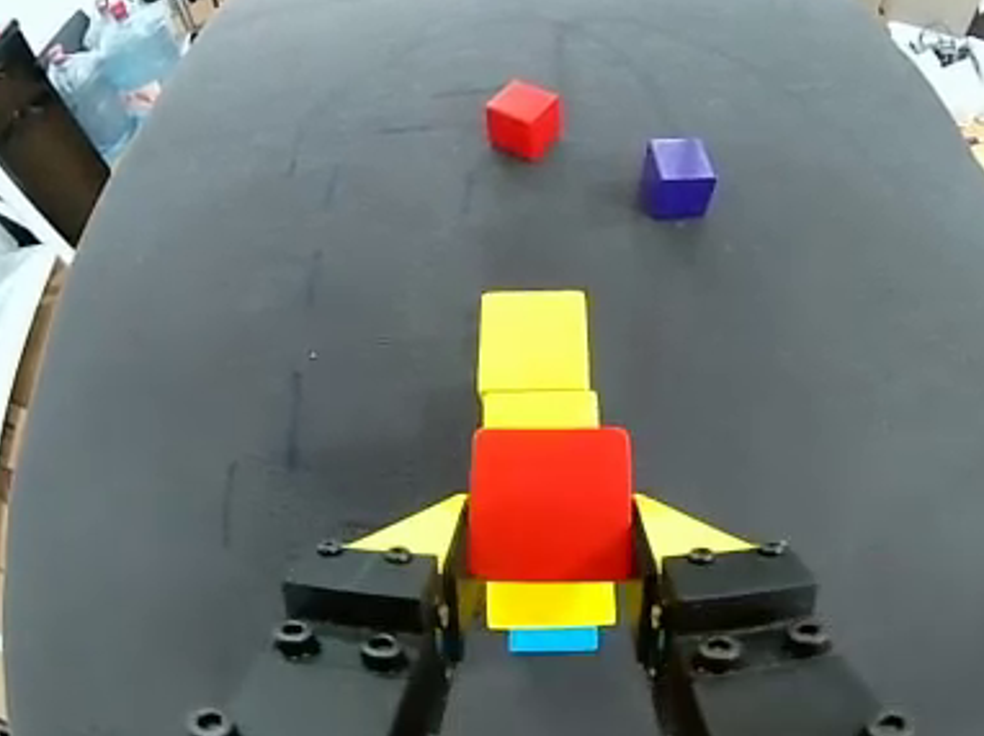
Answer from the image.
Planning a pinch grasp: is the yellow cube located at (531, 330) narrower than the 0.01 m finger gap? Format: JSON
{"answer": false}
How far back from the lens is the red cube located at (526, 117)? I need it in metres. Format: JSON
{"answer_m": 0.286}
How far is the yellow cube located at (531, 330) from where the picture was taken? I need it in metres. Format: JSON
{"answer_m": 0.152}
